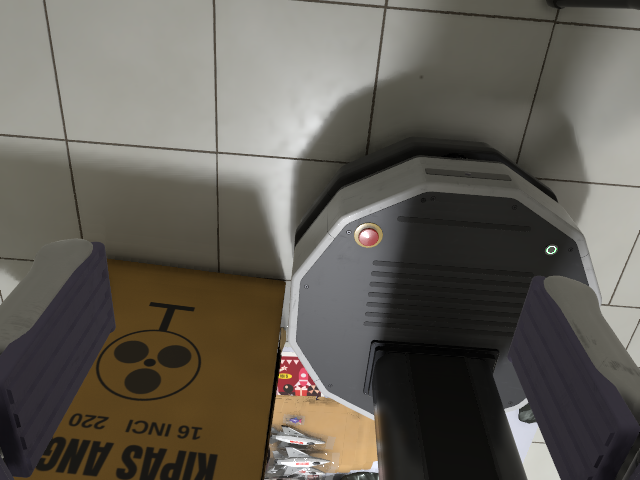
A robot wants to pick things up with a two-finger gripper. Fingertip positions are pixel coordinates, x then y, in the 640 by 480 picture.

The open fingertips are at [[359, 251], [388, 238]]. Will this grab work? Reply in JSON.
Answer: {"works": false, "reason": "slips"}

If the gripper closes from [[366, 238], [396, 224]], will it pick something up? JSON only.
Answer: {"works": false, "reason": "finger_hits_object"}

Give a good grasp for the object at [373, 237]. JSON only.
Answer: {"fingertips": [[356, 246], [380, 226]]}

